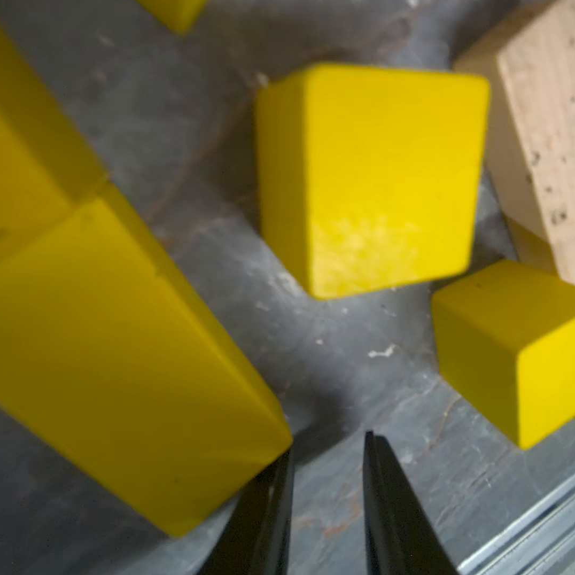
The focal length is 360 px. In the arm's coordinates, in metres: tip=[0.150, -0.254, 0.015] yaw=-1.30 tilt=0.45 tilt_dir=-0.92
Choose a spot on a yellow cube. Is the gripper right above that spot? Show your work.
Yellow cube: at (520, 327)
Going straight down, the gripper lands at: (316, 444)
Gap right in the picture ≈ 0.041 m
Gap up in the picture ≈ 0.038 m
Picture right, in the arm's axes = (cos(yaw), sin(yaw)) = (cos(-1.30), sin(-1.30)) = (0.267, -0.964)
Picture up, in the arm's axes = (-sin(yaw), cos(yaw)) = (0.964, 0.267)
Move = gap right × picture right + gap up × picture up = 0.041 × (0.267, -0.964) + 0.038 × (0.964, 0.267) = (0.048, -0.029) m
Target = tip + move = (0.150, -0.254) + (0.048, -0.029) = (0.198, -0.283) m
Distance to move = √(0.048² + (-0.029)²) = 0.056 m
Lined up (within 0.02 m)? 0.056 ≥ 0.02, so no
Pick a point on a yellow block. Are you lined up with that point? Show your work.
Yellow block: at (367, 138)
Going straight down, the gripper lands at: (316, 444)
Gap right in the picture ≈ -0.004 m
Gap up in the picture ≈ 0.077 m
Picture right, in the arm's axes = (cos(yaw), sin(yaw)) = (cos(-1.30), sin(-1.30)) = (0.267, -0.964)
Picture up, in the arm's axes = (-sin(yaw), cos(yaw)) = (0.964, 0.267)
Move = gap right × picture right + gap up × picture up = -0.004 × (0.267, -0.964) + 0.077 × (0.964, 0.267) = (0.073, 0.024) m
Target = tip + move = (0.150, -0.254) + (0.073, 0.024) = (0.223, -0.230) m
Distance to move = √(0.073² + 0.024²) = 0.077 m
Lined up (within 0.02 m)? 0.077 ≥ 0.02, so no
